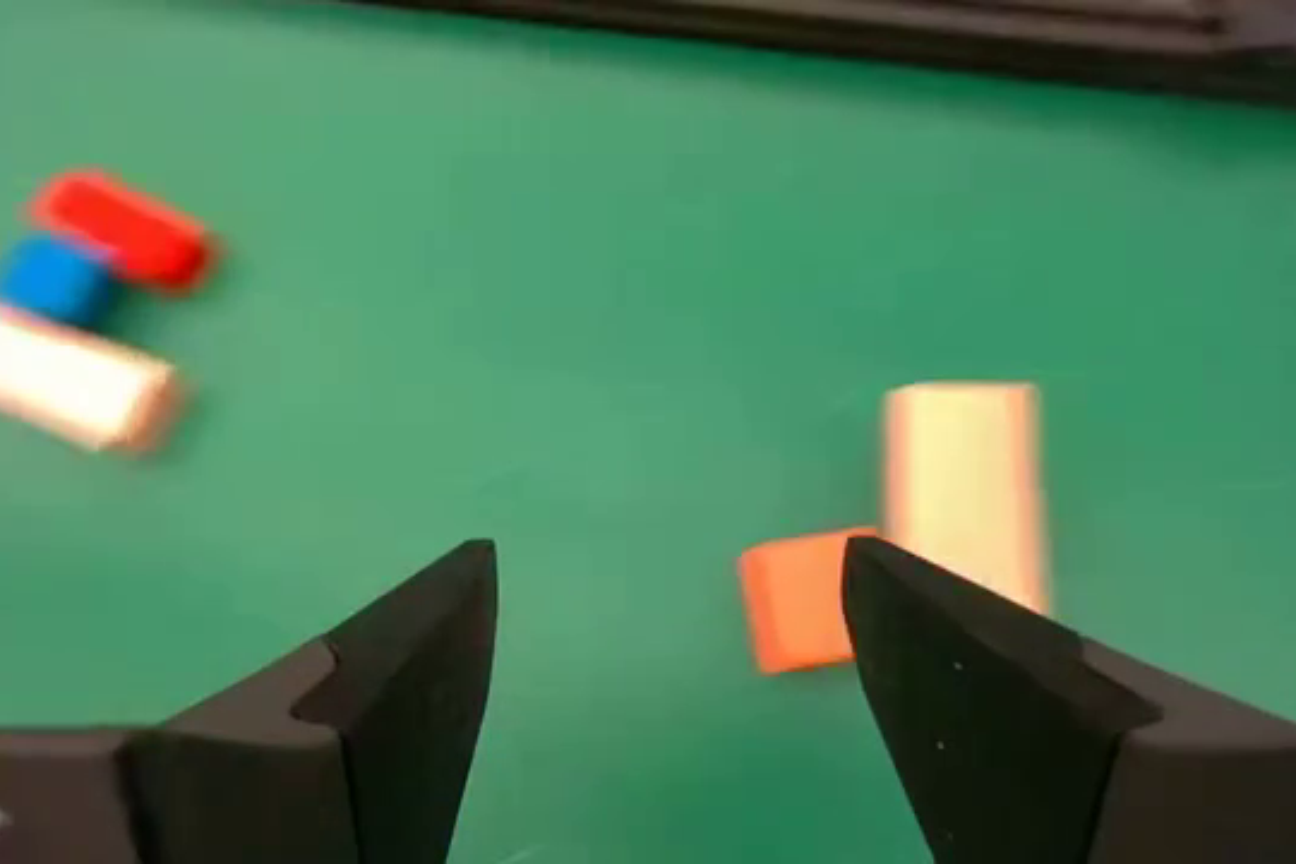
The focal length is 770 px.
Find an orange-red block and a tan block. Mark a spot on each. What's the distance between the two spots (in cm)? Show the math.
Orange-red block: at (802, 598), depth ≈ 19.1 cm
Tan block: at (968, 481), depth ≈ 18.4 cm
Difference in the image plane ≈ 4.8 cm
Depth difference = 19.1 - 18.4 = 0.7 cm
Straight-line distance = √(difference in the image plane² + depth difference²) = √(4.8² + 0.7²) = 4.9 cm
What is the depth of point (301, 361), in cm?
27.2
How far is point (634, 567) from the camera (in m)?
0.22
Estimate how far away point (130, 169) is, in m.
0.33
